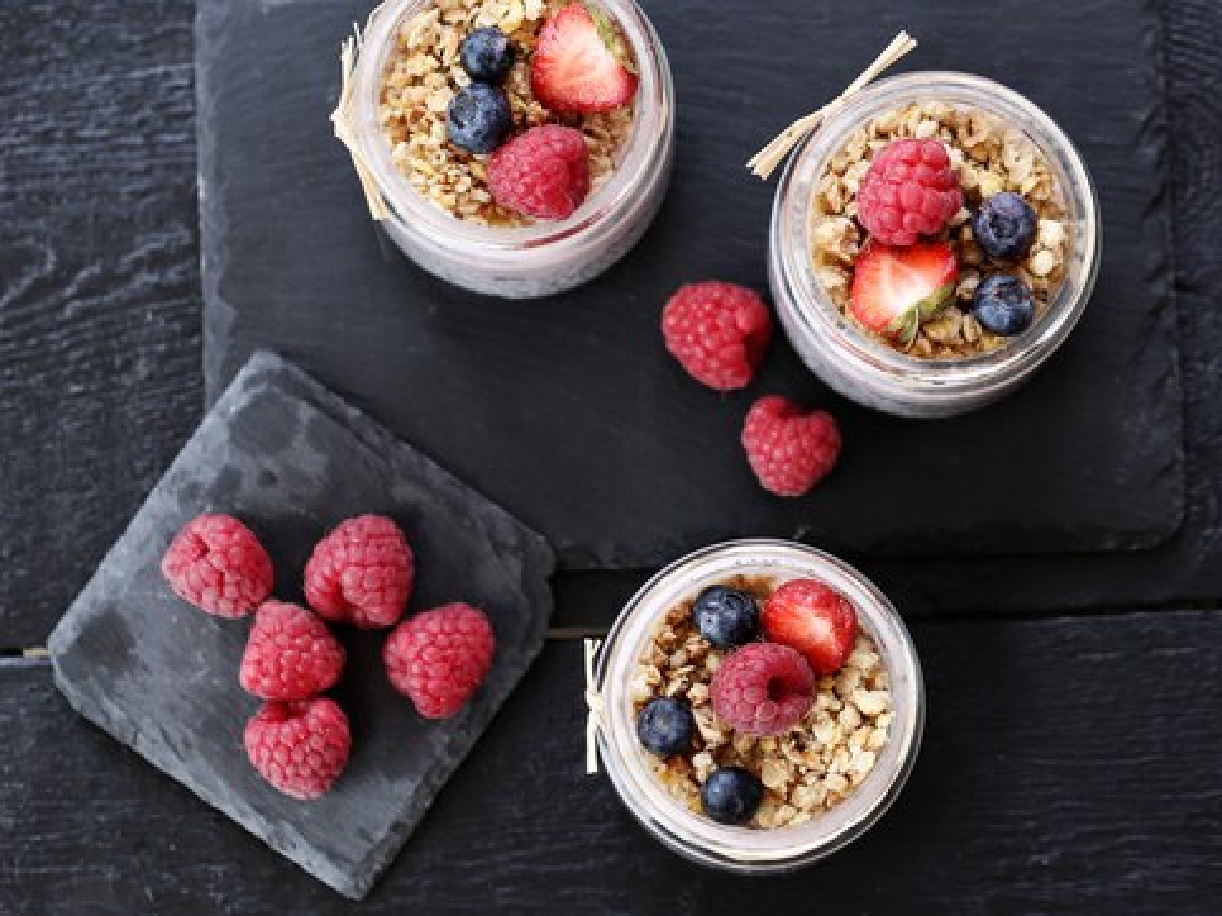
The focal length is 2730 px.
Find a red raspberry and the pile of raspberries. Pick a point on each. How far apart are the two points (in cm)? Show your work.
Red raspberry: at (360, 573), depth: about 63.0 cm
Pile of raspberries: at (309, 646), depth: about 63.4 cm
Difference across the image: about 2.1 cm
Depth difference = 63.4 - 63.0 = 0.4 cm
Distance = sqrt(difference across the image^2 + depth difference^2) = sqrt(2.1^2 + 0.4^2) = 2.1 cm
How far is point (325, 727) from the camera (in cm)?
63.4
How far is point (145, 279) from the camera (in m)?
0.660
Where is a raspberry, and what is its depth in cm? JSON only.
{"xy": [717, 332], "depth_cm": 63.1}
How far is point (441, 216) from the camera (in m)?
0.608
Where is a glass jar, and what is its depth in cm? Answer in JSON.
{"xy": [535, 239], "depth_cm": 61.0}
